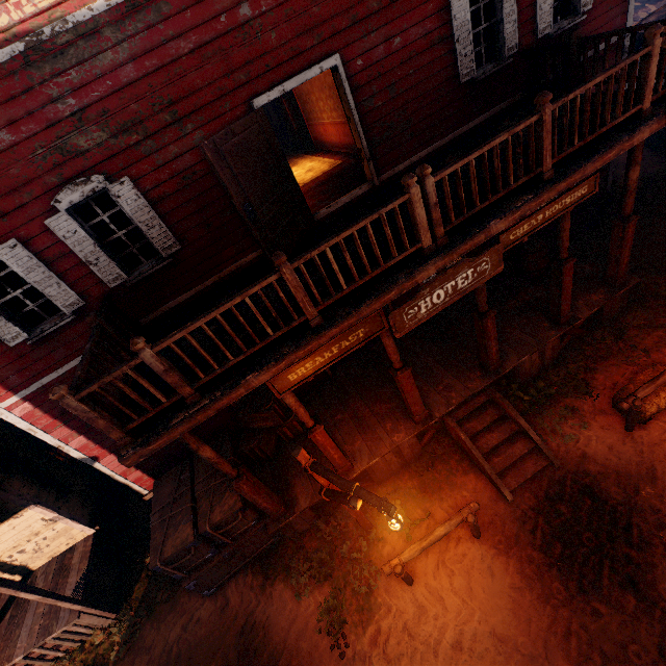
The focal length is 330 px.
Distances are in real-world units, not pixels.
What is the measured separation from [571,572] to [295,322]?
19.9ft

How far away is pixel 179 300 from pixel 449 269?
205 inches

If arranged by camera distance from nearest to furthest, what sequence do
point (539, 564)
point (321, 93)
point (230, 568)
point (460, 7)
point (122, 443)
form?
1. point (122, 443)
2. point (539, 564)
3. point (460, 7)
4. point (230, 568)
5. point (321, 93)

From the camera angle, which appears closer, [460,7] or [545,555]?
[545,555]

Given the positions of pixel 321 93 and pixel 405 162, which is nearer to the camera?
pixel 405 162

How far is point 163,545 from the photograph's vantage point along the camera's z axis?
6.62 meters

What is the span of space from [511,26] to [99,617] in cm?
1536

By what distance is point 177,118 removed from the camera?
539 cm

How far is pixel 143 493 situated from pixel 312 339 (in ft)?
25.1

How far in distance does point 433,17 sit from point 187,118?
191 inches

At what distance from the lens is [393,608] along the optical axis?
5.95m

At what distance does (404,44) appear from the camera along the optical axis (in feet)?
20.1

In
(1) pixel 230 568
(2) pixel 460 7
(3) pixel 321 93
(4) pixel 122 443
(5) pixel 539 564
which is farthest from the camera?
(3) pixel 321 93

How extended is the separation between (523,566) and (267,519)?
15.8ft

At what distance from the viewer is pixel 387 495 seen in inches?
291

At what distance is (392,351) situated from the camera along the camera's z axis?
5984 millimetres

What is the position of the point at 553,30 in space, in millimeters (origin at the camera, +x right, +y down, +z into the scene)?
(4660, -6401, 7051)

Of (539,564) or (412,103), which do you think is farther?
(412,103)

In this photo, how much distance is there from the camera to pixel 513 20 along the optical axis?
6637mm

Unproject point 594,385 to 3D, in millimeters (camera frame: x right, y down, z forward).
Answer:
(5772, 1159, 7344)

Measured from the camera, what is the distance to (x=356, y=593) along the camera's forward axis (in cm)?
633

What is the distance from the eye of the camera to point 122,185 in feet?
18.0

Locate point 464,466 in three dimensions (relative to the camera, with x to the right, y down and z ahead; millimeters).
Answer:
(2851, 2896, 7211)
